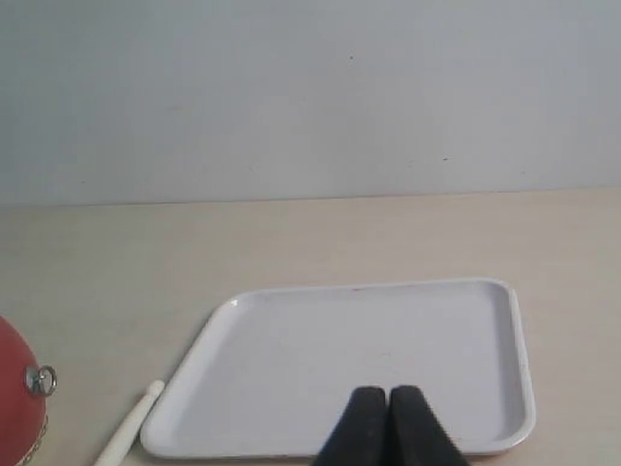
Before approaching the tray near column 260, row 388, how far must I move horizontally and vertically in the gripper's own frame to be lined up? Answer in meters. left by 0.088 / down by 0.164
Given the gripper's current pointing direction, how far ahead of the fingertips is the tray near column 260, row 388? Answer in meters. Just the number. 0.279
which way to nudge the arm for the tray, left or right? left
